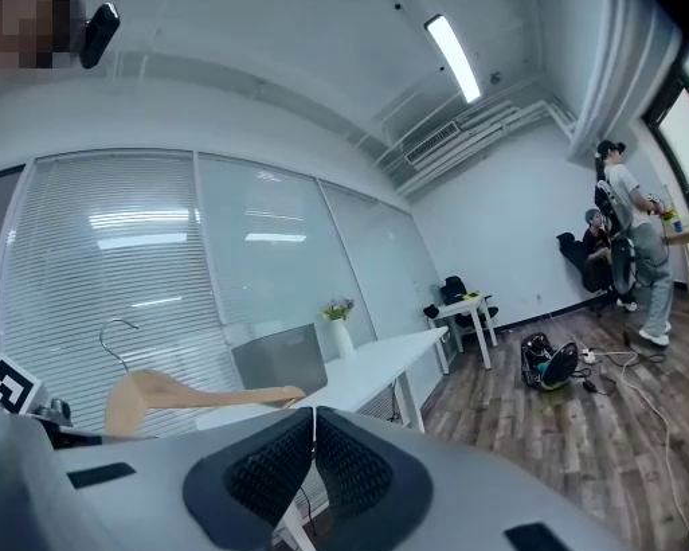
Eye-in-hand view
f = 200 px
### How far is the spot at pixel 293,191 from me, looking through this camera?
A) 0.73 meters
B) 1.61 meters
B

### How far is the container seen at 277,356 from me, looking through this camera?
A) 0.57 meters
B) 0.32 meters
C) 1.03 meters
A

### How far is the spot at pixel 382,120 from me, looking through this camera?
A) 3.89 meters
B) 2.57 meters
B

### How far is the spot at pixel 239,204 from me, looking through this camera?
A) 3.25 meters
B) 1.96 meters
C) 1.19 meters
C

